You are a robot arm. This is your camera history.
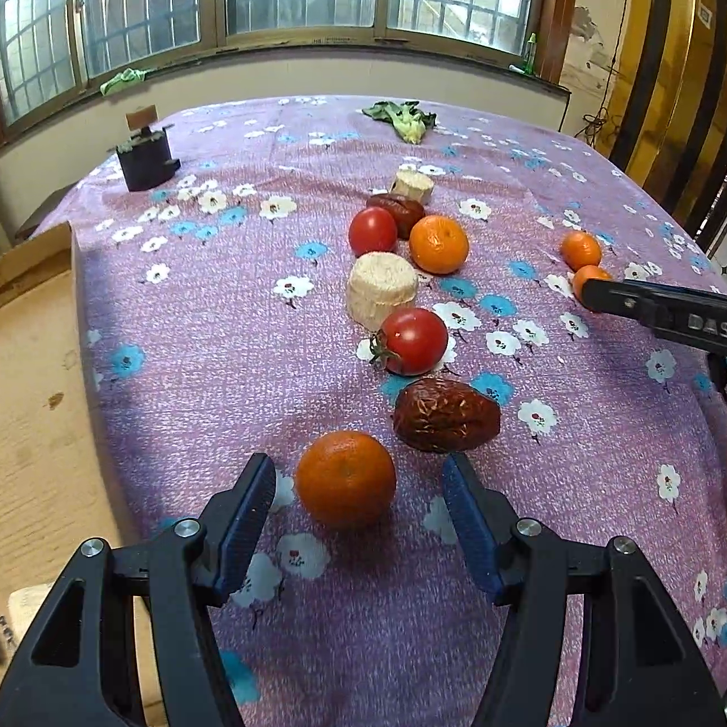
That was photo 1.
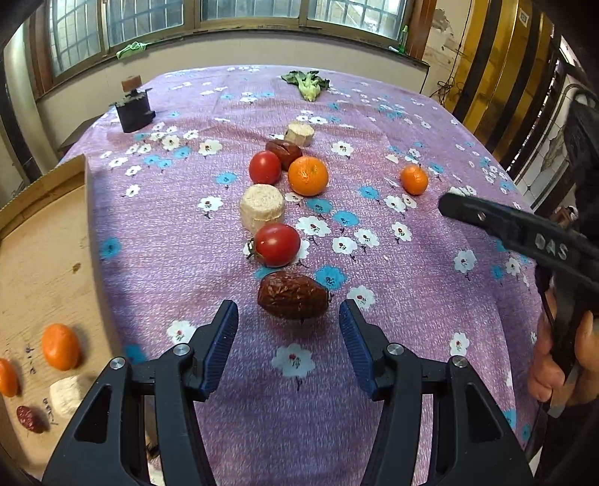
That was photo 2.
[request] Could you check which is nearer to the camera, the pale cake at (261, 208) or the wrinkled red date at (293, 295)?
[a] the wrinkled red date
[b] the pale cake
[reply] a
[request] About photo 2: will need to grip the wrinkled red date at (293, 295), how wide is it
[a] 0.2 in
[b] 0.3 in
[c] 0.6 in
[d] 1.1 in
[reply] d
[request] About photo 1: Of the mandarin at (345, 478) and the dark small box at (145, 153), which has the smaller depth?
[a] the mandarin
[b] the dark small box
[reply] a
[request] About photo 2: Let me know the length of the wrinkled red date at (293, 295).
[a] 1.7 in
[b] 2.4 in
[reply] a
